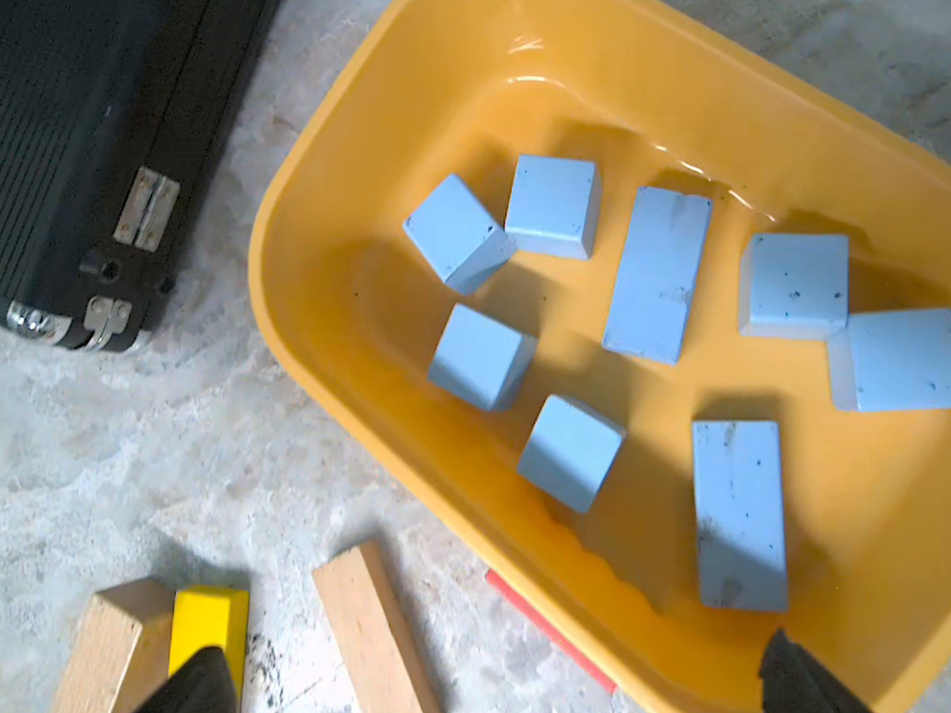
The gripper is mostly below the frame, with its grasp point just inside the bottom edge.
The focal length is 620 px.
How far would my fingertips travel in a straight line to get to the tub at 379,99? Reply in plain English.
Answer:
Right now, the tub at 379,99 is 202 mm from the gripper tips.
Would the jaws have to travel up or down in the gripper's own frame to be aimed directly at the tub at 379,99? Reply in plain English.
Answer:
In the end effector's frame, the vertical direction toward the tub at 379,99 is up.
